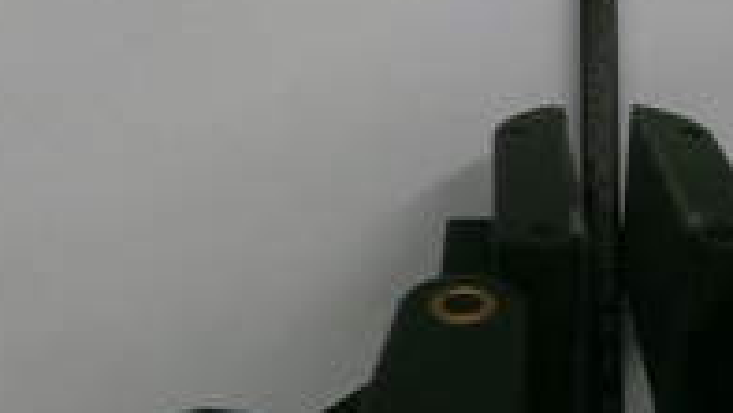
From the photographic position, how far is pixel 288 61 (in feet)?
0.423

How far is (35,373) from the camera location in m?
0.117

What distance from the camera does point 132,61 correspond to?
133 millimetres

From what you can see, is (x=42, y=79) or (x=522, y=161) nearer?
(x=522, y=161)

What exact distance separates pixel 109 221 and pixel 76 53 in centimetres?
3.0

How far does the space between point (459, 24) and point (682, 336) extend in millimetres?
70

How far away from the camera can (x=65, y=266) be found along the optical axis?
0.122 m

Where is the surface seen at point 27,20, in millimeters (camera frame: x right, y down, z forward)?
(-53, -30, 139)

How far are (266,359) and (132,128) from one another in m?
0.042

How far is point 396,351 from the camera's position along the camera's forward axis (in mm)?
67

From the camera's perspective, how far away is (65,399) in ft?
0.377

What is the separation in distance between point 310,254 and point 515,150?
0.040 metres

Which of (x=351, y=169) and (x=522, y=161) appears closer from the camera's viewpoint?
(x=522, y=161)

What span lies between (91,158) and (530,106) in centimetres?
6.5

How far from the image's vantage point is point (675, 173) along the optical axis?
7.9 cm

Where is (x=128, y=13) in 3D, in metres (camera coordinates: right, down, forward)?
(-0.038, -0.032, 0.137)

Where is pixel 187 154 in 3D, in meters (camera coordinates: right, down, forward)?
(-0.026, -0.008, 0.125)

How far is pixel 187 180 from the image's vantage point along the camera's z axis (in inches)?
4.88

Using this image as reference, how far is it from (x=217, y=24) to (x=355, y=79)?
0.083ft

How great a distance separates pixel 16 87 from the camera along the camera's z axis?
134 mm
